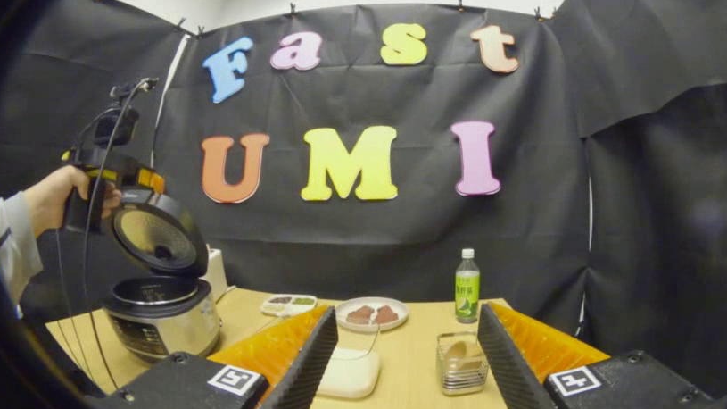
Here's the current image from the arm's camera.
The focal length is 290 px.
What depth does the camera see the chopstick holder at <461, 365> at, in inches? Approximately 13.6in.
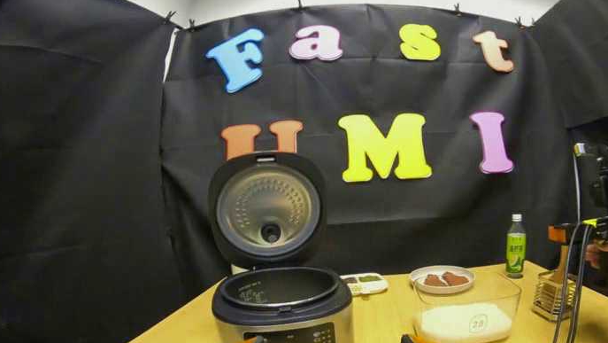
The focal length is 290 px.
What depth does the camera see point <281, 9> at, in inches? Approximately 45.6in.
